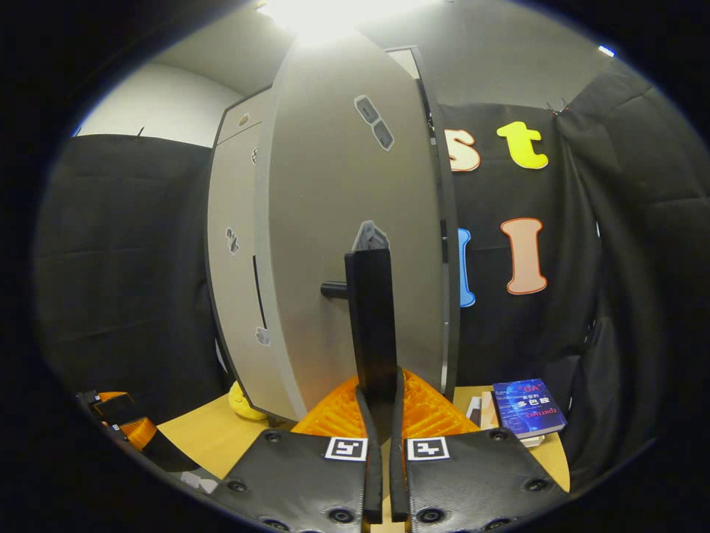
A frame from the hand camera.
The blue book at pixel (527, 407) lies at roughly 32.6 centimetres from the camera.
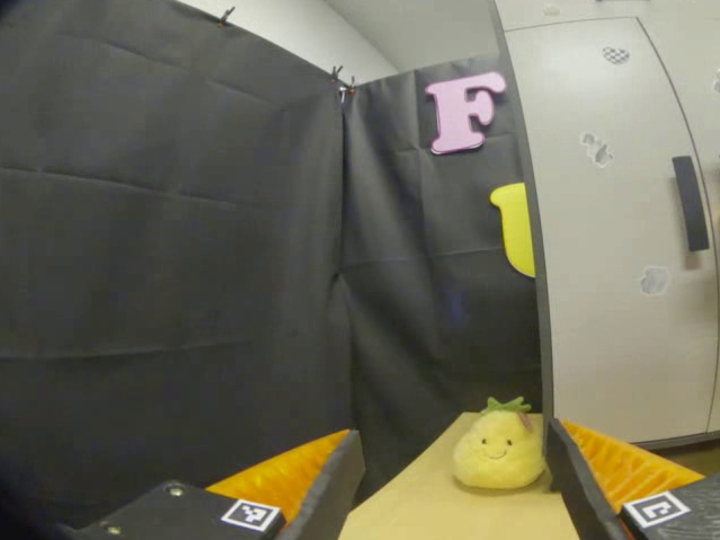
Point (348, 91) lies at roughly 123.2 centimetres from the camera.
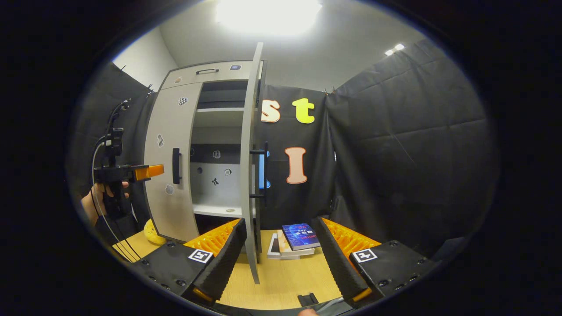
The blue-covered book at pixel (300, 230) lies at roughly 63.4 centimetres from the camera.
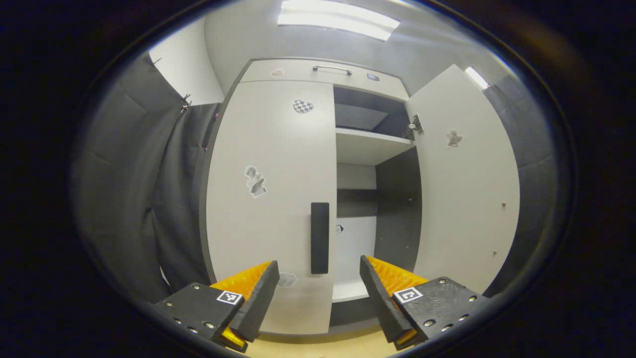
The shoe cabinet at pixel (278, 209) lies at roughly 29.0 centimetres from the camera.
